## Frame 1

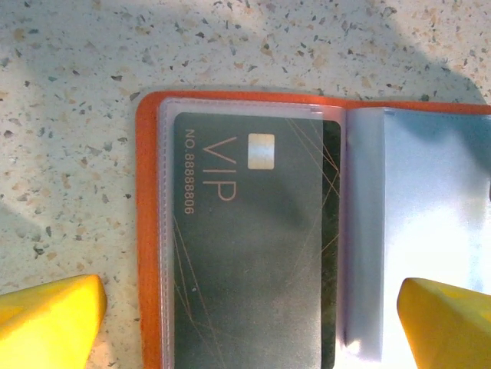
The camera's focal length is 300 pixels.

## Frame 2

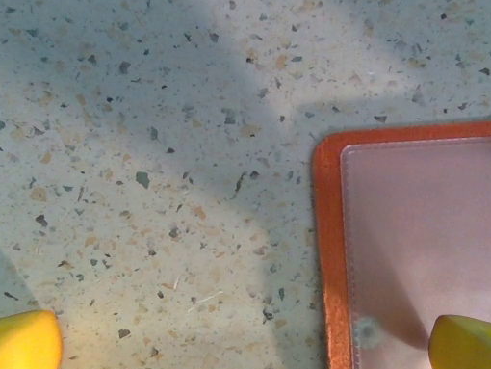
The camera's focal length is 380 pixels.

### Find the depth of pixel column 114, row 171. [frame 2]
Pixel column 114, row 171 sits 0.095m from the camera.

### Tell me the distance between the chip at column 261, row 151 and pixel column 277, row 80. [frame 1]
Measured point to point, the chip at column 261, row 151 and pixel column 277, row 80 are 0.030m apart.

